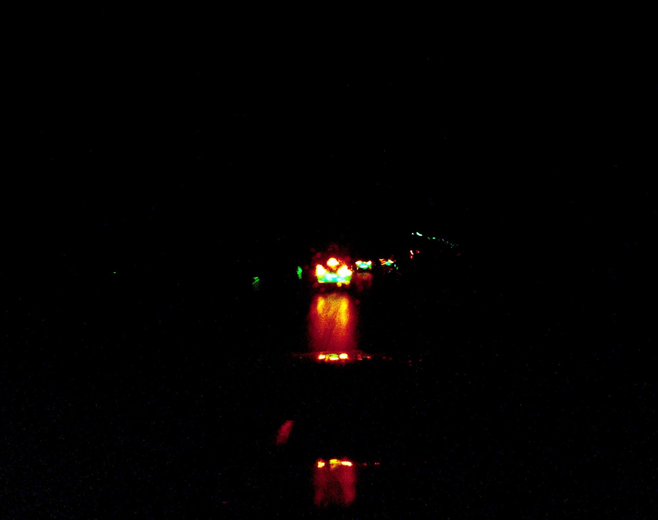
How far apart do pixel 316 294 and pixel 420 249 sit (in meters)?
11.1

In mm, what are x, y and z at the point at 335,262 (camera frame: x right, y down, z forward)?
(111, 176, 12279)

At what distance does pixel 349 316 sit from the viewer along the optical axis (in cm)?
669

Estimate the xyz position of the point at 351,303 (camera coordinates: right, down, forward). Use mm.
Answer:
(611, 1520, 8525)

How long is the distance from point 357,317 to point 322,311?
1234mm

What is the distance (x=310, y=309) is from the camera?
7.49 meters

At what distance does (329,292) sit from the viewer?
11416 millimetres

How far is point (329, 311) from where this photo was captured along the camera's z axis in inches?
284

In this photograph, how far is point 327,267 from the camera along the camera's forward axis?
39.3 feet

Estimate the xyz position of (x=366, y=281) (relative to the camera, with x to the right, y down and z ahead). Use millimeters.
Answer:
(2085, 1475, 15783)

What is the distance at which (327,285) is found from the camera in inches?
469

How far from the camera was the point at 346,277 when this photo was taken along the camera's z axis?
1210 centimetres

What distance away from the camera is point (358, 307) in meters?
7.74

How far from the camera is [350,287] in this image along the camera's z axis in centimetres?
1256
